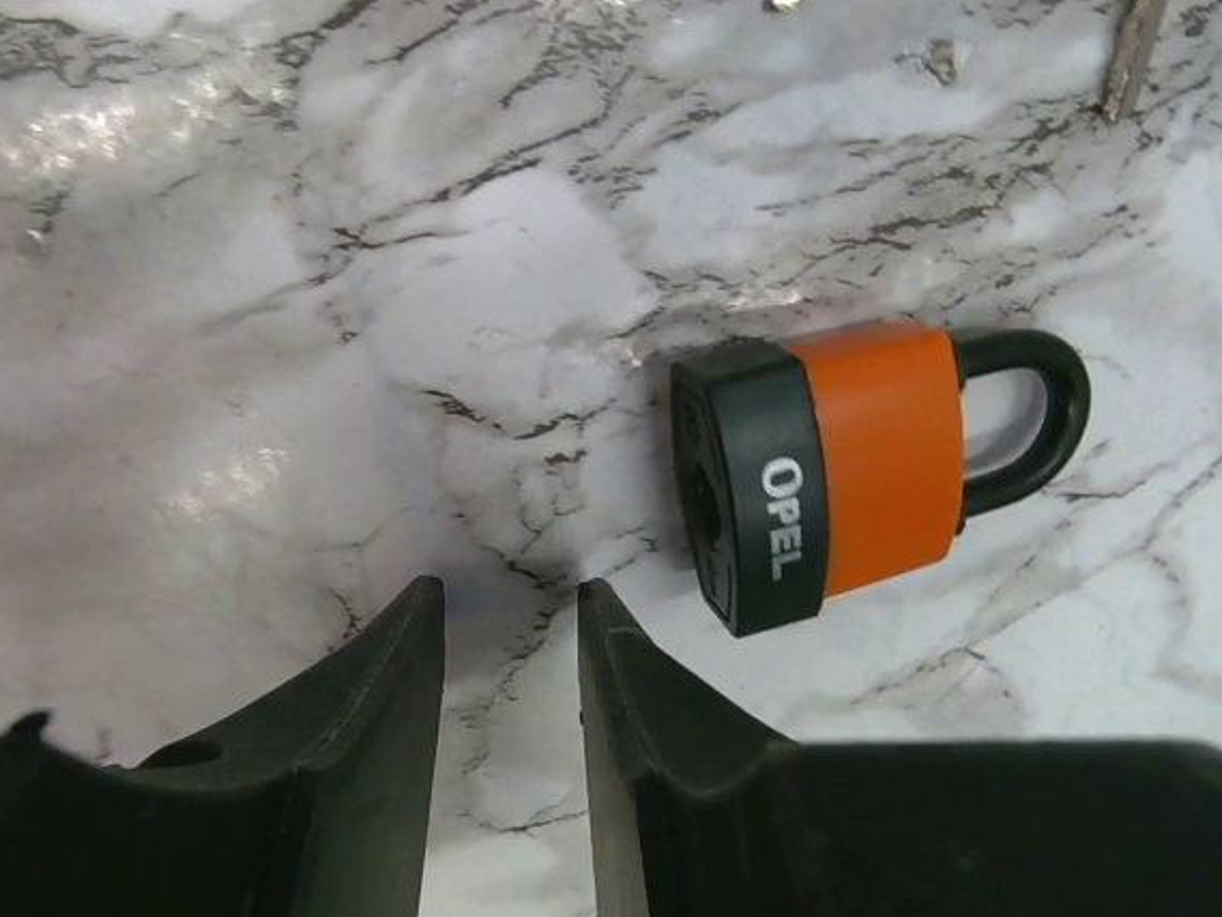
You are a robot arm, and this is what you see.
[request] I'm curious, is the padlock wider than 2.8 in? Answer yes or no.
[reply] no
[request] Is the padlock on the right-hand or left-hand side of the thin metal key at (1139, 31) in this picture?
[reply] left
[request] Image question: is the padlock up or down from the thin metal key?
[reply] down
